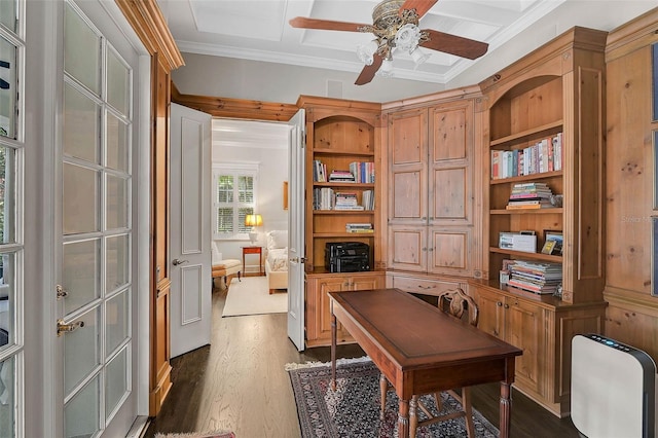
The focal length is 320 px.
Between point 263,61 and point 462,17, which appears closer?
point 462,17

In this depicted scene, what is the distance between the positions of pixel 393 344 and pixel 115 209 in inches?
66.4

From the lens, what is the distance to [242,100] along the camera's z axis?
137 inches

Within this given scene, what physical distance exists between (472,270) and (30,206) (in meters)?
3.20

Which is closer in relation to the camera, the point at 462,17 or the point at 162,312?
the point at 162,312

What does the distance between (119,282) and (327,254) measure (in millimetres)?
2076

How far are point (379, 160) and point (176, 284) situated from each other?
247 cm

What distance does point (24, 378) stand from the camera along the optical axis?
1.08 m

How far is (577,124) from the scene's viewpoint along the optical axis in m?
2.19

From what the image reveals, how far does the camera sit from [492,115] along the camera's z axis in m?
3.02

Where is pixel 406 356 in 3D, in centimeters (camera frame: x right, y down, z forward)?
(34, 61, 141)

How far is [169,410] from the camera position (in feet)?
7.27

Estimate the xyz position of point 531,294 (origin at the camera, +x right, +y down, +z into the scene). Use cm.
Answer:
(157, 59, 247)

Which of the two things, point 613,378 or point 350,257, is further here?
point 350,257

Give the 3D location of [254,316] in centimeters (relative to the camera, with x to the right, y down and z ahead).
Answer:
(-101, 132, 431)

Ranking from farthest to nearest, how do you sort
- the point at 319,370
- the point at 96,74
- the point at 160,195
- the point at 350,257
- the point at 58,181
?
the point at 350,257 → the point at 319,370 → the point at 160,195 → the point at 96,74 → the point at 58,181

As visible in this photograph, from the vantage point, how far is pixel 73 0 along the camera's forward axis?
1.36 metres

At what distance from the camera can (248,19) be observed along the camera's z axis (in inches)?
123

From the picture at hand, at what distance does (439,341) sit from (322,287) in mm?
1848

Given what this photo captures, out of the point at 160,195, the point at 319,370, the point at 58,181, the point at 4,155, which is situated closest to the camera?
the point at 4,155

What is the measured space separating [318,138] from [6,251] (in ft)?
10.1

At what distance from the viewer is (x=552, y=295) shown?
242cm

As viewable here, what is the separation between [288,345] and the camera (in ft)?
11.0
